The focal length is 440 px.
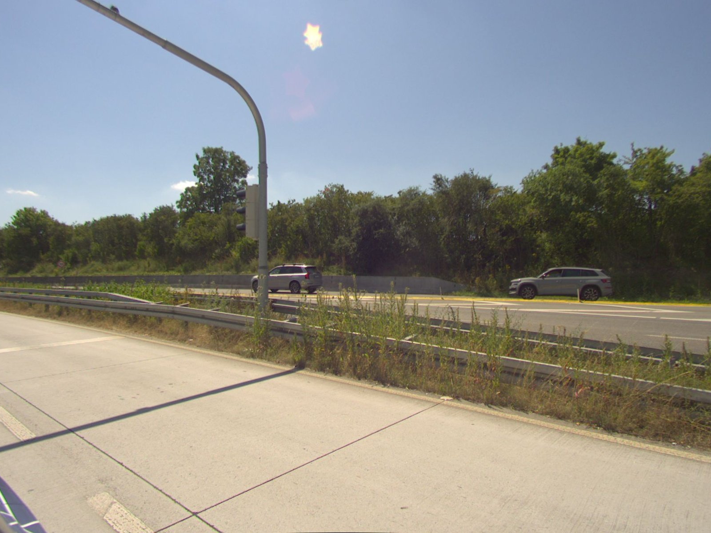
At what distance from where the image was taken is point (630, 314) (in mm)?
13554

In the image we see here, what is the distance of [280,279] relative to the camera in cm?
2749

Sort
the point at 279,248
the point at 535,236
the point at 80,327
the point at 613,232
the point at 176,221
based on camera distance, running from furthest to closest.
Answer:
the point at 176,221 > the point at 279,248 > the point at 535,236 > the point at 613,232 > the point at 80,327

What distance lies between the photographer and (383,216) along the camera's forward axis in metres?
31.6

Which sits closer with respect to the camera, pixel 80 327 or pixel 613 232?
pixel 80 327

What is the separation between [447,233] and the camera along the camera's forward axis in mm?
26920

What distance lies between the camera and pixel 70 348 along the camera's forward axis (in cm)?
898

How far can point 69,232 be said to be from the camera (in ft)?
185

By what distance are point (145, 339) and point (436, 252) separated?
2386 centimetres

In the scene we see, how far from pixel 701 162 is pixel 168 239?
45.4m

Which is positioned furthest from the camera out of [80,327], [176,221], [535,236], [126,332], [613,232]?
[176,221]

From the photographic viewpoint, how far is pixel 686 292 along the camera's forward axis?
993 inches

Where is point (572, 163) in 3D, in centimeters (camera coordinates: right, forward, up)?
(1317, 2724, 610)

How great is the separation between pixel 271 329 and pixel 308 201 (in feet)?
93.3

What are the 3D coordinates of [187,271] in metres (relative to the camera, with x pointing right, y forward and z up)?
(-15.08, 39.36, -0.39)

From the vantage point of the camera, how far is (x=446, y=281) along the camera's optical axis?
2887 centimetres

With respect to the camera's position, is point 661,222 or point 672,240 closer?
point 672,240

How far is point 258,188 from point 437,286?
20.9m

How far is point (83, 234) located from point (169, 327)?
53250 millimetres

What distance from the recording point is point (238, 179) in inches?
1954

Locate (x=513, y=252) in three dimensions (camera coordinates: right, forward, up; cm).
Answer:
(1083, 3074, 91)

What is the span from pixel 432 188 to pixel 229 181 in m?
29.2

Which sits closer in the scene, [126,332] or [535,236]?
[126,332]
